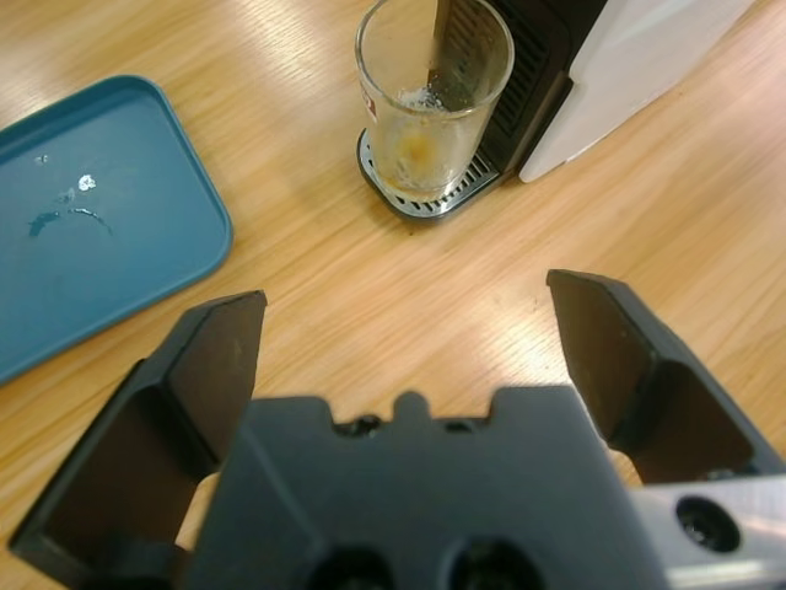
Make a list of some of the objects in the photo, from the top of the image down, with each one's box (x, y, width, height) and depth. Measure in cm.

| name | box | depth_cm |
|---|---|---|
| clear drinking glass | [355, 0, 158, 202] | 23.7 |
| black white coffee machine | [357, 0, 396, 219] | 16.0 |
| blue tray | [0, 76, 232, 308] | 25.2 |

